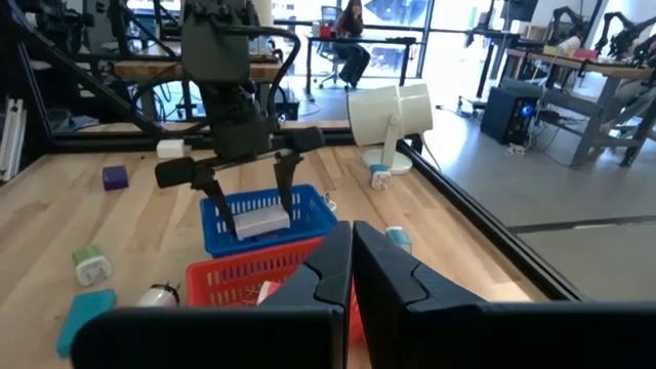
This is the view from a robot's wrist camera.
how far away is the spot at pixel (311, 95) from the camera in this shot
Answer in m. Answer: 3.620 metres.
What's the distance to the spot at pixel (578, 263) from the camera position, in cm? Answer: 177.0 centimetres.
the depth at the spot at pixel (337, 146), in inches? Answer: 30.3 inches.
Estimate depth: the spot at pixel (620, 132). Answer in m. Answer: 3.095 metres.
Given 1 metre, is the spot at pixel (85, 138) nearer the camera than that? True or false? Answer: True.
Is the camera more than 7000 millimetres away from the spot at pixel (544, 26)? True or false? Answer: False.
